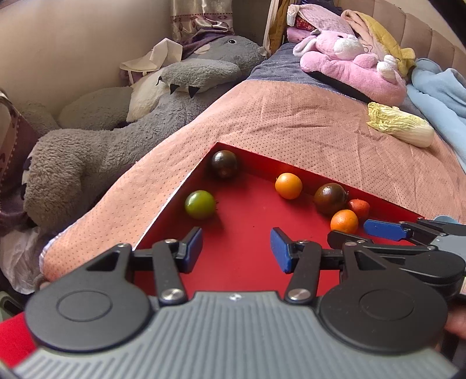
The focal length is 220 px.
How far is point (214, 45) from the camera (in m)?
1.085
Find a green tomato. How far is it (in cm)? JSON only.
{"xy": [199, 204], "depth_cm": 20.7}
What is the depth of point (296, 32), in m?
0.996
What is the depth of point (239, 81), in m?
0.927
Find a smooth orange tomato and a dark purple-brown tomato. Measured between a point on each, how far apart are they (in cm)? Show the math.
Smooth orange tomato: pixel (288, 186), depth ≈ 24.9 cm
Dark purple-brown tomato: pixel (224, 164), depth ≈ 25.3 cm
Offset across the image ≈ 8.0 cm
Depth offset = 25.3 - 24.9 = 0.4 cm
Distance = sqrt(offset across the image^2 + depth offset^2) = sqrt(8.0^2 + 0.4^2) = 8.0 cm
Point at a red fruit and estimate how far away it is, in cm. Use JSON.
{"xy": [358, 208], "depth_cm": 23.5}
